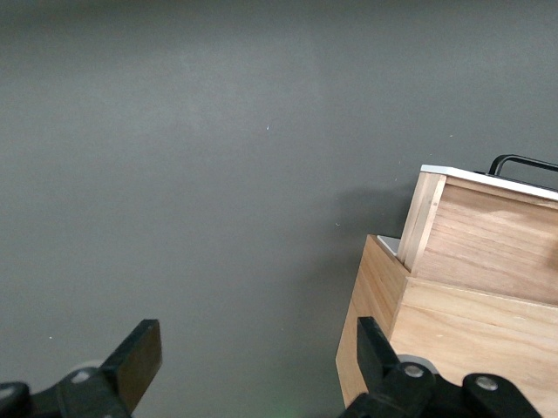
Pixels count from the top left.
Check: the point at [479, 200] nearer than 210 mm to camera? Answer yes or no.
no
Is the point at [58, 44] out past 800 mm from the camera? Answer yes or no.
no
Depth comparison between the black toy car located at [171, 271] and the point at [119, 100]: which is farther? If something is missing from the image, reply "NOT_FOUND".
NOT_FOUND
